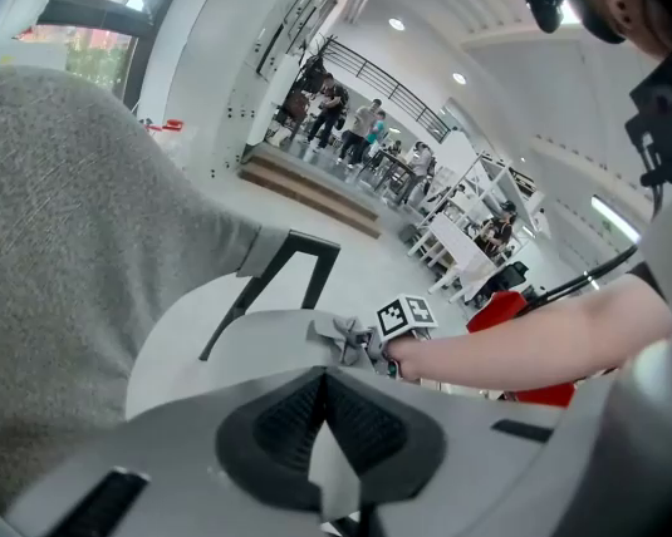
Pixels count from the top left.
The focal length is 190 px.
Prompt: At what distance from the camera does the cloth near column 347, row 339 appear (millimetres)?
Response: ~421 millimetres

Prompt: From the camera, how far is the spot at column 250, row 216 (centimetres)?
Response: ~25.8 centimetres

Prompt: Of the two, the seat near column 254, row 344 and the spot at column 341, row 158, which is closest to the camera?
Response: the seat near column 254, row 344

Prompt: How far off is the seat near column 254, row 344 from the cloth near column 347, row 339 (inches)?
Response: ~8.1 inches

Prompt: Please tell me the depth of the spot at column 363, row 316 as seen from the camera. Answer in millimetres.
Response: ~1281 millimetres

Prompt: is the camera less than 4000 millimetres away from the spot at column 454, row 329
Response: yes

